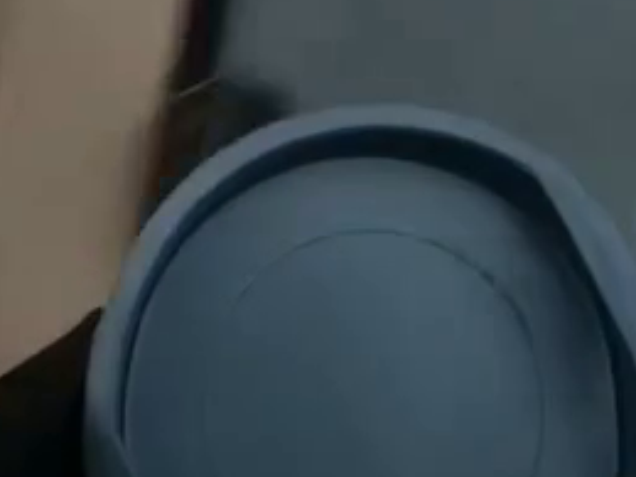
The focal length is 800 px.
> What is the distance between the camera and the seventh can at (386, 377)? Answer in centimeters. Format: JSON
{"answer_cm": 9.3}
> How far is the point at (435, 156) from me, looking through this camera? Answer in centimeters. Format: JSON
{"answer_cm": 9.5}
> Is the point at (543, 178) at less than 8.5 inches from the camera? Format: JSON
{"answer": true}
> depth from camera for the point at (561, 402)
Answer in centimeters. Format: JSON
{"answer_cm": 9.3}
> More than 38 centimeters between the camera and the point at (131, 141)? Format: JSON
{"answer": false}
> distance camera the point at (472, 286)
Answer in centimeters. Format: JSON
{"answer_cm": 9.6}
